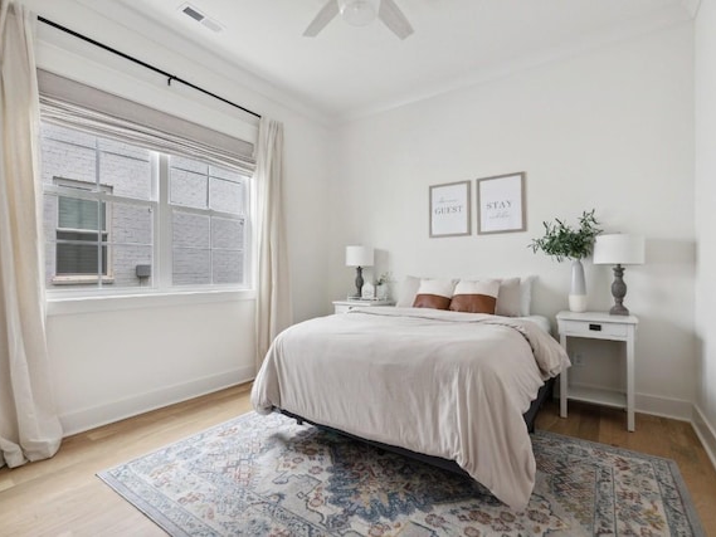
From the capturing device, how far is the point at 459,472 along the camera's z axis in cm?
161

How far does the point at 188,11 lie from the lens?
103 inches

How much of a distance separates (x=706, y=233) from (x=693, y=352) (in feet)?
2.92

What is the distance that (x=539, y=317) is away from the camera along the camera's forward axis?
287 cm

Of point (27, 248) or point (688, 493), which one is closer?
point (688, 493)

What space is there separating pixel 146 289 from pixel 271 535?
83.8 inches

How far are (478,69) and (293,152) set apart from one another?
204 centimetres

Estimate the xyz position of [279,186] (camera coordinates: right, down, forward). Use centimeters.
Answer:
(-79, -84, 374)

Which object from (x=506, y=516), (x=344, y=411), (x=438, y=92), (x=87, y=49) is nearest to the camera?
(x=506, y=516)

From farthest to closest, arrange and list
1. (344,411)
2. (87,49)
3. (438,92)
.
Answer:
(438,92) > (87,49) > (344,411)

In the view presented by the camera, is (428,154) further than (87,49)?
Yes

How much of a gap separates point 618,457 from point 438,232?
229cm

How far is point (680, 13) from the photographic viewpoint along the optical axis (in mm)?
2516

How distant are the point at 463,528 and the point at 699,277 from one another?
2348mm

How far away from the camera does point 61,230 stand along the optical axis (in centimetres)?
250

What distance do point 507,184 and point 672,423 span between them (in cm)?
218

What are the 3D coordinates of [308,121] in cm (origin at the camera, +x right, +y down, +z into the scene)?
(-56, -170, 421)

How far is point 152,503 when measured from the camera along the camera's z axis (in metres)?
1.69

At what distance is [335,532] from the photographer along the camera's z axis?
4.85 feet

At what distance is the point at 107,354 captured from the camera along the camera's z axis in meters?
2.61

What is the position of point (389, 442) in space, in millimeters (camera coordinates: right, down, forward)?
(158, 859, 1790)

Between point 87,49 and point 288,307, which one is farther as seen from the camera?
point 288,307

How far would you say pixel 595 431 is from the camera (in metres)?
2.35
